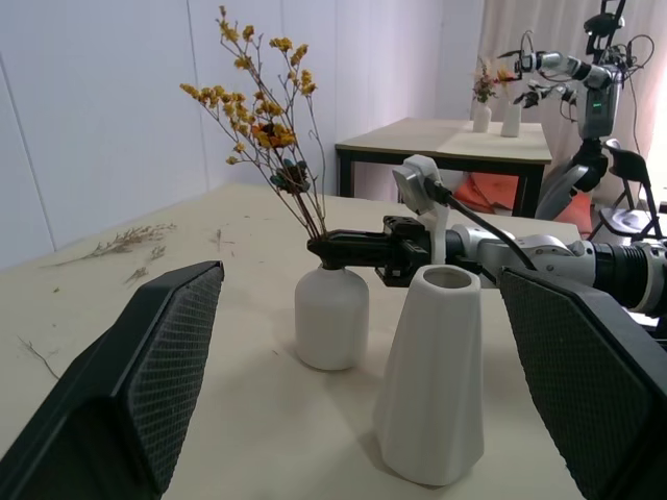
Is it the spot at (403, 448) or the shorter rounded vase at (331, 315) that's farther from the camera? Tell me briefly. Looks like the shorter rounded vase at (331, 315).
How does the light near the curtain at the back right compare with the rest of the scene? Brighter, somewhat washed out
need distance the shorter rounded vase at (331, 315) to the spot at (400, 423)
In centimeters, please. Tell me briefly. I get 11.7 cm.
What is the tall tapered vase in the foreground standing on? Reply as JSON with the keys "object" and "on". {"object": "tall tapered vase", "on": "table"}
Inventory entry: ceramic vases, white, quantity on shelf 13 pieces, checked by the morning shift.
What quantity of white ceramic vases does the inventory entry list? The entry lists 13 pieces.
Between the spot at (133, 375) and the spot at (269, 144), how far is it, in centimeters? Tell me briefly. Roughly 26.9 cm.
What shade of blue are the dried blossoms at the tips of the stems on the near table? The blossoms at the tips of the stems are yellow, not blue.
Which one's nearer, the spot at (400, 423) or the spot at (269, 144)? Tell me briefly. The spot at (400, 423) sits closer.
